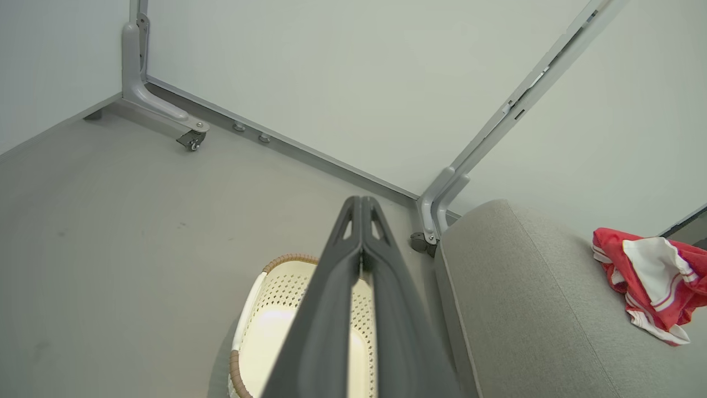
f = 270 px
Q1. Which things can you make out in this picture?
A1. I can see a basket, a piece of grey upholstered furniture, a crumpled red and white cloth, white panels on wheeled metal frames, and the gripper.

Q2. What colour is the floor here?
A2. The floor is grey.

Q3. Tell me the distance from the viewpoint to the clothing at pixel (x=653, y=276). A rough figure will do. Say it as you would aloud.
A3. Eighteen inches

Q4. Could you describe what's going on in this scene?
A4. A gripper points down over a cream basket with a brown and white rim, which sits on a plain floor. To the right, a crumpled red and white cloth lies on a grey upholstered piece of furniture. White panels on metal frames with casters stand around the area.

